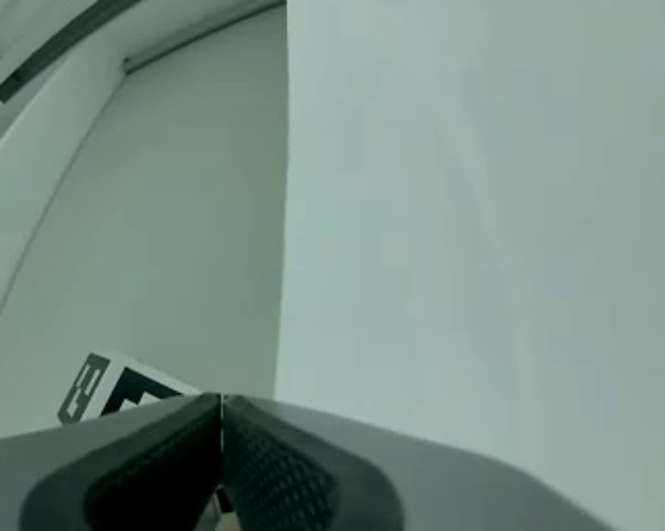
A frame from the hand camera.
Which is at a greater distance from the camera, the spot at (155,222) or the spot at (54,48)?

The spot at (54,48).

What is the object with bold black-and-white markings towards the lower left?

It appears to be an item bearing a printed black-and-white marker pattern.

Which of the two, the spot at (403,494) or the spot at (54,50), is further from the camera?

The spot at (54,50).

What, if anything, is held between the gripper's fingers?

Nothing appears to be held.

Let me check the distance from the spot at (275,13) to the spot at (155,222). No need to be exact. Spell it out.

Eight hundred sixty-seven millimetres.

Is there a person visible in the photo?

No, there is not.

